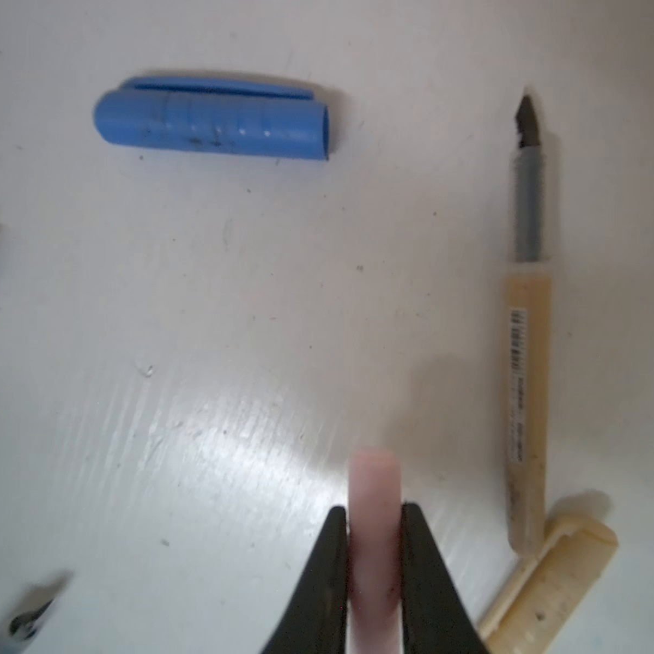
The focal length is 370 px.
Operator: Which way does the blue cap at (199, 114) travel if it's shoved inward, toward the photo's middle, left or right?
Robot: right
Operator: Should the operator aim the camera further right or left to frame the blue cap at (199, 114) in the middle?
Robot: left
